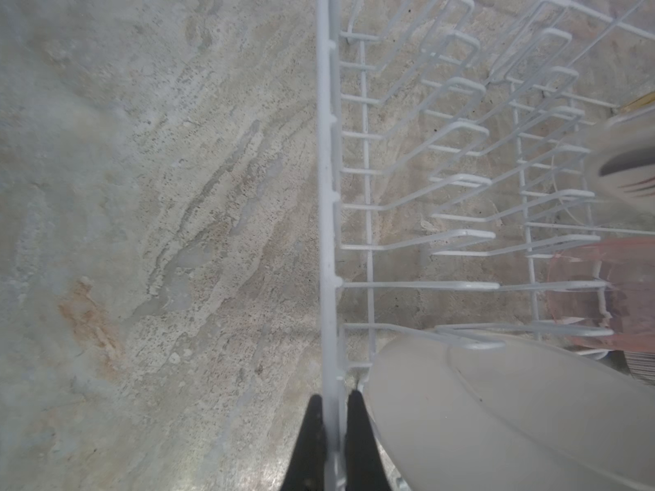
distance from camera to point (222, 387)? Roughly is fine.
7 in

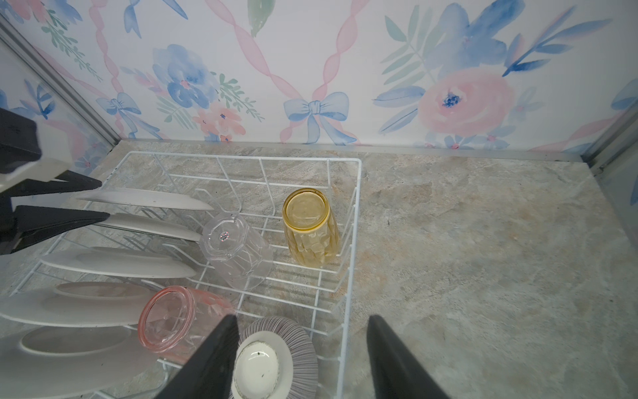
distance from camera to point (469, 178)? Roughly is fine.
16 in

